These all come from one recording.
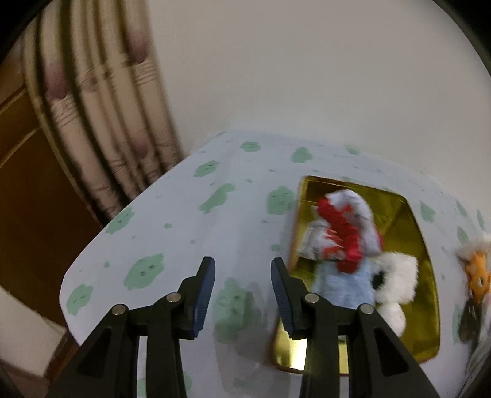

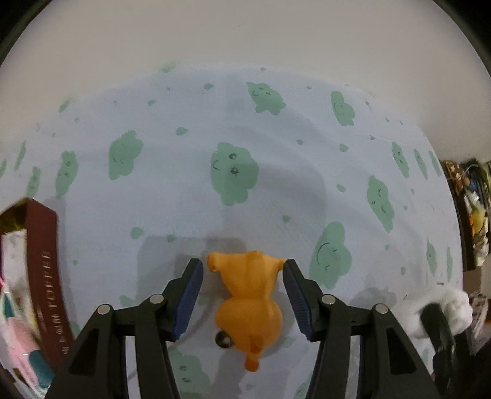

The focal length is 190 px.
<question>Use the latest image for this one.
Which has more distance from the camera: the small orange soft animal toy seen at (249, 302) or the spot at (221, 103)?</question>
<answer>The spot at (221, 103).</answer>
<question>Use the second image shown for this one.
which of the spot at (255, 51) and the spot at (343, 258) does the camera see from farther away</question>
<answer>The spot at (255, 51).</answer>
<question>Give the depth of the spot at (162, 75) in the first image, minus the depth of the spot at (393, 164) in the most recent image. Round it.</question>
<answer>29 centimeters.</answer>
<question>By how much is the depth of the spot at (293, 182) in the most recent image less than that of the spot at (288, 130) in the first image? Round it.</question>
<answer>29 centimeters.</answer>
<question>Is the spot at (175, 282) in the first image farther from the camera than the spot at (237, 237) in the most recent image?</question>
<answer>Yes.</answer>
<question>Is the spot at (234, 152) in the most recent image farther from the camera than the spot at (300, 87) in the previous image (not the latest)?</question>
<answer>No.</answer>
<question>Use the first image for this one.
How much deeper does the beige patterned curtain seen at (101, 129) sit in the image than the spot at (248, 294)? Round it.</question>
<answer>Roughly 23 centimeters.</answer>
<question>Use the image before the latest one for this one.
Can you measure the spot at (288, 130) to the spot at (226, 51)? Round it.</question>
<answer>Roughly 29 centimeters.</answer>
